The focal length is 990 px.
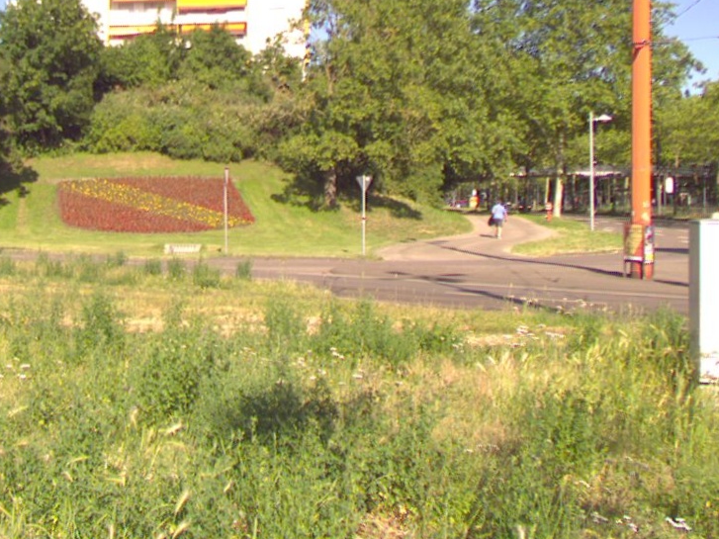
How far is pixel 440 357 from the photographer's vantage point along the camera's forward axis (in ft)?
32.5

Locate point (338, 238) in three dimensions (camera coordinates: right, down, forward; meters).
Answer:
(-0.96, -1.33, 44.88)

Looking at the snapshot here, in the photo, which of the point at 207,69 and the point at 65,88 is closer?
the point at 65,88

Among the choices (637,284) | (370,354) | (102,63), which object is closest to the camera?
(370,354)

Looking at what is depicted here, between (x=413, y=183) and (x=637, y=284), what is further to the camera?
(x=413, y=183)

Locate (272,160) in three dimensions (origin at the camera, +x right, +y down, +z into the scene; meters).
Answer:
(-4.59, -5.60, 53.11)

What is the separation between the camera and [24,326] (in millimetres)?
10128

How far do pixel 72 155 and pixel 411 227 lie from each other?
1828 centimetres

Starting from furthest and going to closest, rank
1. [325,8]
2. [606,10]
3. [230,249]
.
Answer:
[606,10] → [325,8] → [230,249]

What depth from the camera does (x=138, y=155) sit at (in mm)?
52800

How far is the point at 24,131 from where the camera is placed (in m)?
49.6

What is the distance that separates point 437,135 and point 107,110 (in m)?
18.1

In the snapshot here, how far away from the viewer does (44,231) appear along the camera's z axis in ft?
138

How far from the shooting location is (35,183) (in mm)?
48381

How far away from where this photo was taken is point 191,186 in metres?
49.4

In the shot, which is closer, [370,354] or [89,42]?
[370,354]

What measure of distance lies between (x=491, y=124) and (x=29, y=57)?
38.0m

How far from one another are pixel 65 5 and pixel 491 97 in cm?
3498

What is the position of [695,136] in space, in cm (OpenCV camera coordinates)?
(2554, -1034, 8564)

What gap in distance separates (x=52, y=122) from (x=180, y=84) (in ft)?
30.2

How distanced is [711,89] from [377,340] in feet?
267

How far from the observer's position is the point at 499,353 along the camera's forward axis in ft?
34.2

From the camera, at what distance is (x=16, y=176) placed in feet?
146
